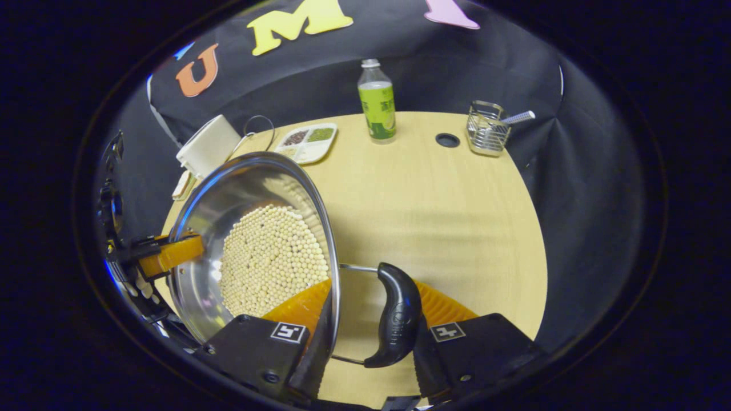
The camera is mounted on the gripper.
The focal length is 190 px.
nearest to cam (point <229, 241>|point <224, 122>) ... Point <229, 241>.
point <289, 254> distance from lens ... 18.1 cm.
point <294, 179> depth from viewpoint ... 15.7 cm.
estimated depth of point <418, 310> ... 8.5 cm.
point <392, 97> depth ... 28.4 cm.
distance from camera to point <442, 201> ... 27.6 cm.
